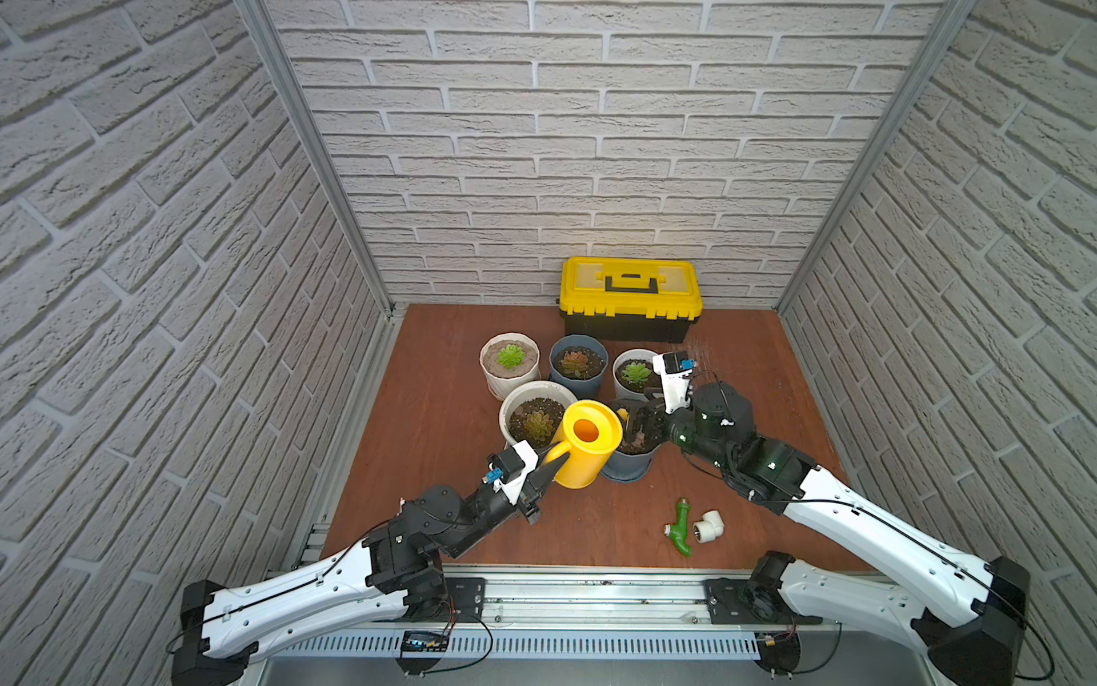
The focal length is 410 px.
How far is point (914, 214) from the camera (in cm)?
79.8
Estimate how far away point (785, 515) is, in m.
0.521
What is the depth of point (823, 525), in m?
0.490
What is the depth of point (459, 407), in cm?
101.8
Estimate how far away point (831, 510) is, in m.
0.477
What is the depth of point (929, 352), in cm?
76.1
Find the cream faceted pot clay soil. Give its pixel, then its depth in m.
(508, 360), 0.952 m
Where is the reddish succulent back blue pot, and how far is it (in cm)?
(574, 362), 96.6 cm
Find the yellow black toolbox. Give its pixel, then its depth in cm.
(624, 299), 101.9 cm
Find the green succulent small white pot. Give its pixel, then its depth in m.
(635, 373), 0.951 m
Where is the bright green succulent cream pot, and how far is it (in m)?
(511, 356), 0.956 m
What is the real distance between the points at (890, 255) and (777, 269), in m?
0.312
